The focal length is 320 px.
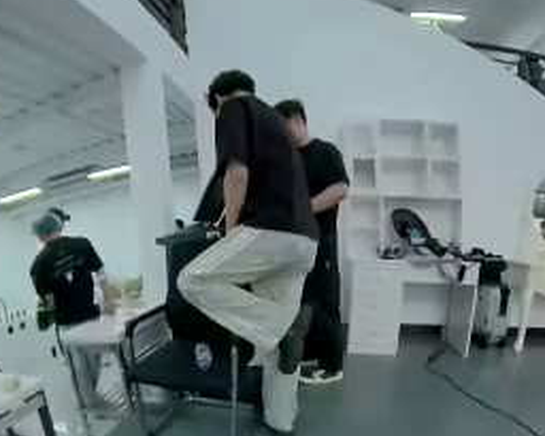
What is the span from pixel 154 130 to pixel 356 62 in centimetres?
185.4

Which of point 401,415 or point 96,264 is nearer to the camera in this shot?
point 401,415

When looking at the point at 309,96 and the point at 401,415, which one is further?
the point at 309,96

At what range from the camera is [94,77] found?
282.6cm

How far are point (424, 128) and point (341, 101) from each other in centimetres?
73.1

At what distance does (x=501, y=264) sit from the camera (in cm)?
259.6

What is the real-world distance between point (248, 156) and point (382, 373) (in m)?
1.741

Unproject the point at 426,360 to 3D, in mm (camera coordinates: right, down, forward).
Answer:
(1240, 1013, 2264)

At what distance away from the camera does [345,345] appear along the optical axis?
2.551 metres

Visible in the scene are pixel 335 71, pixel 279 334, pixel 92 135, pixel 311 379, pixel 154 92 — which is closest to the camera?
pixel 279 334

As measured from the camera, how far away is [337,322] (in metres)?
2.028

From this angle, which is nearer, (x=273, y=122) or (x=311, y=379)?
(x=273, y=122)

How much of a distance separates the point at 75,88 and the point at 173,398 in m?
3.025

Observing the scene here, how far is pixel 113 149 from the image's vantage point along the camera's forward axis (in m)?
4.549

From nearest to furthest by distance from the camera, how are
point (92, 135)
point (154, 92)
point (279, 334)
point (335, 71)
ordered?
point (279, 334) → point (154, 92) → point (335, 71) → point (92, 135)

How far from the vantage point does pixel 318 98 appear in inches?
118.06

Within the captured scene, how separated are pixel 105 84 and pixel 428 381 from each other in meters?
3.639

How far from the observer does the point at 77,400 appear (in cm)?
157.7

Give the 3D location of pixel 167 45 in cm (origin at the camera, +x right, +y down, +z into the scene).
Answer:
(-83.7, -154.5, 273.7)

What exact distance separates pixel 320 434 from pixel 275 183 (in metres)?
1.214

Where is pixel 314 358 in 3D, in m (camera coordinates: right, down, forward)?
(0.313, 0.938, 2.071)

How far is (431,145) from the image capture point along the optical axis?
2.828 metres

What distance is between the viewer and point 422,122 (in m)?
2.812
